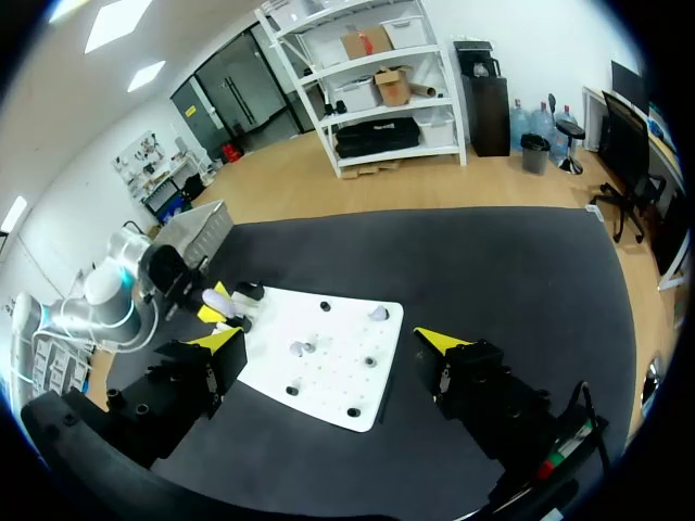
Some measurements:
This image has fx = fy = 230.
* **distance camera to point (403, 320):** 0.26 m
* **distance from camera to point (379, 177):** 1.86 m
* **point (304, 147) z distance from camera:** 3.11 m
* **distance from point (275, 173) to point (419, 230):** 2.81 m
